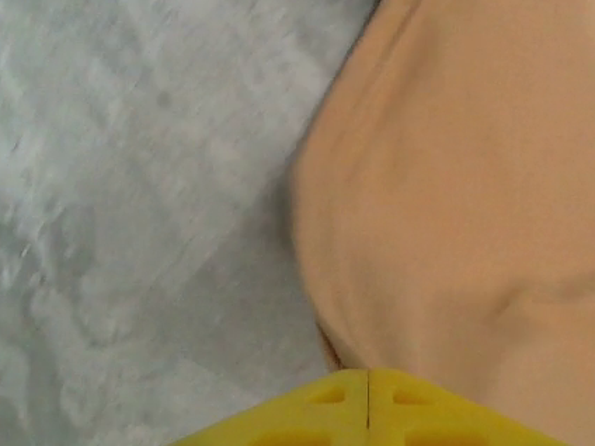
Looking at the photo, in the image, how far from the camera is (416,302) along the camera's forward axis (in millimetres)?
204

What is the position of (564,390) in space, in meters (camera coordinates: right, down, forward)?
(0.117, 0.074, 0.232)

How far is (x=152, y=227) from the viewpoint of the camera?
17.0cm

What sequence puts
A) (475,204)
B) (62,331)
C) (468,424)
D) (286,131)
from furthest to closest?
1. (475,204)
2. (286,131)
3. (62,331)
4. (468,424)

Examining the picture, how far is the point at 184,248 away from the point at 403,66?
0.344 ft

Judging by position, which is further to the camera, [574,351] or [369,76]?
[574,351]

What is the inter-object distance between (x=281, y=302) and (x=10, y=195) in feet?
0.277

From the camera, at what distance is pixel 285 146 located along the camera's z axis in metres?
0.188

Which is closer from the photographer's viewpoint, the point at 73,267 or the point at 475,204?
the point at 73,267

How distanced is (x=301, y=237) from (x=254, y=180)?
0.025 m

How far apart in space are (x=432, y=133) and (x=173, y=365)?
0.124 meters

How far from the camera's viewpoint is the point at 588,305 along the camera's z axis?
0.785 ft

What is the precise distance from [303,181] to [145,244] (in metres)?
0.055

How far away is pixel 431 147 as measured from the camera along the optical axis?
0.688ft

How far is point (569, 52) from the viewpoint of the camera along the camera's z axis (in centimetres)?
23.7

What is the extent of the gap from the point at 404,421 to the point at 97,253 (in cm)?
11.7

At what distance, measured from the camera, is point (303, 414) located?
0.075 m

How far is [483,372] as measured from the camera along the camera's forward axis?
215 millimetres

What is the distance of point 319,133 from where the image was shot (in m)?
0.192

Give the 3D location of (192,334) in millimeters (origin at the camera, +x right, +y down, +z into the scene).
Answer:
(-31, 34, 174)

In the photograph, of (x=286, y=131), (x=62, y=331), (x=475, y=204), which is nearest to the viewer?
(x=62, y=331)

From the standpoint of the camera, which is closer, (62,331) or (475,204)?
(62,331)

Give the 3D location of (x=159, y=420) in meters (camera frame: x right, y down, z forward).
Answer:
(-0.040, 0.058, 0.169)
